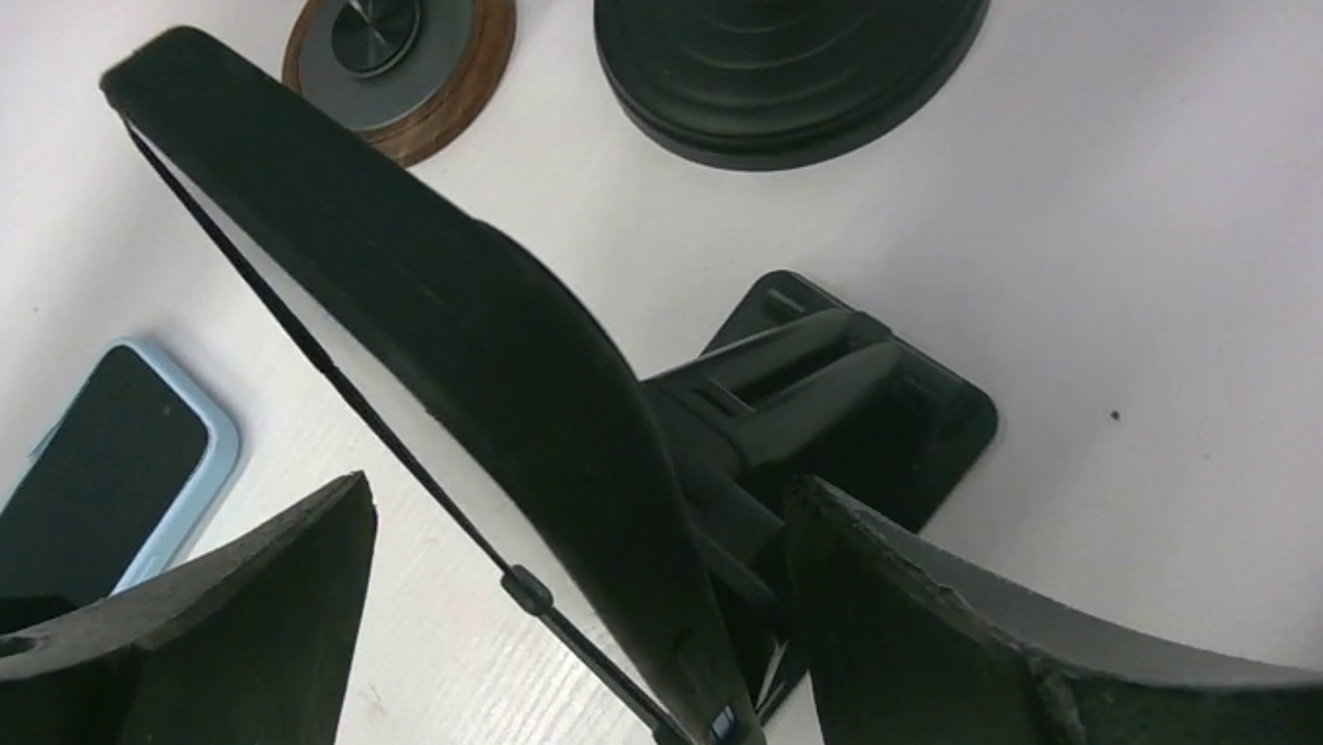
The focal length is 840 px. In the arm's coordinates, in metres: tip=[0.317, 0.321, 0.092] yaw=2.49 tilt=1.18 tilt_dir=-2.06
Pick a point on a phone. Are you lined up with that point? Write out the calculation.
Phone: at (129, 470)
Where the gripper would land if lowered vertically: (689, 532)
Offset right in the picture ≈ -0.194 m
Offset up in the picture ≈ 0.027 m
Picture right, in the arm's axes = (cos(yaw), sin(yaw)) = (cos(2.49), sin(2.49)) = (-0.795, 0.606)
Picture up, in the arm's axes = (-sin(yaw), cos(yaw)) = (-0.606, -0.795)
Move = offset right × picture right + offset up × picture up = -0.194 × (-0.795, 0.606) + 0.027 × (-0.606, -0.795) = (0.138, -0.139) m
Goal = tip + move = (0.317, 0.321) + (0.138, -0.139) = (0.455, 0.182) m
Length of the move = √(0.138² + (-0.139)²) = 0.196 m
Lined up (within 0.02 m)? 0.196 ≥ 0.02, so no
